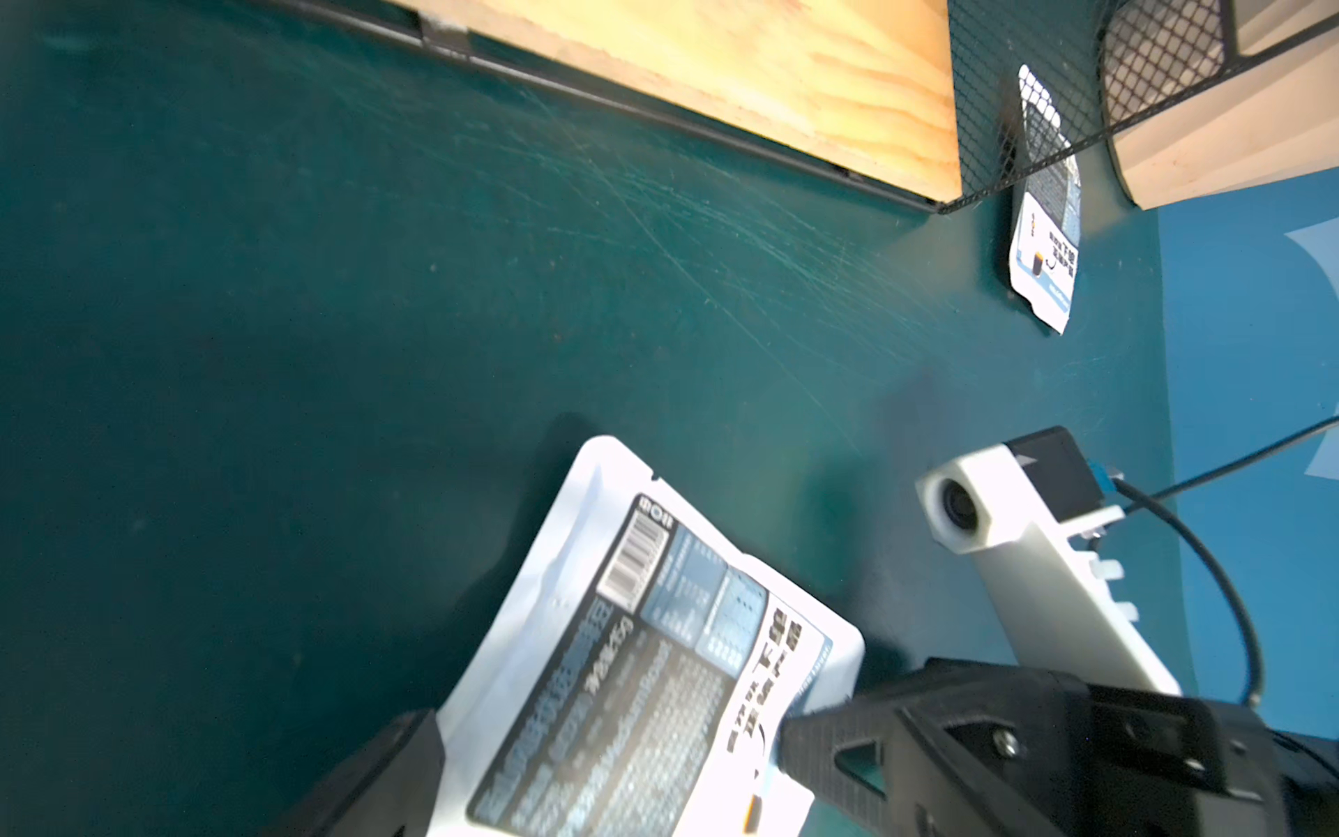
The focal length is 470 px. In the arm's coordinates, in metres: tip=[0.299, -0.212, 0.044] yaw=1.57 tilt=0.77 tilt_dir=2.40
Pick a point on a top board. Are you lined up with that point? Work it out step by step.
Top board: at (830, 77)
Going straight down, the gripper lands at: (600, 658)
Offset right in the image ≈ 0.078 m
Offset up in the image ≈ 0.171 m
Image right, in the arm's axes = (cos(yaw), sin(yaw)) = (cos(1.57), sin(1.57)) = (0.001, 1.000)
Image up, in the arm's axes = (-sin(yaw), cos(yaw)) = (-1.000, 0.001)
Move = offset right × image right + offset up × image up = 0.078 × (0.001, 1.000) + 0.171 × (-1.000, 0.001) = (-0.171, 0.078) m
Target = tip + move = (0.299, -0.212) + (-0.171, 0.078) = (0.128, -0.134) m
Length of the move = √((-0.171)² + 0.078²) = 0.188 m
Lined up (within 0.02 m)? 0.188 ≥ 0.02, so no
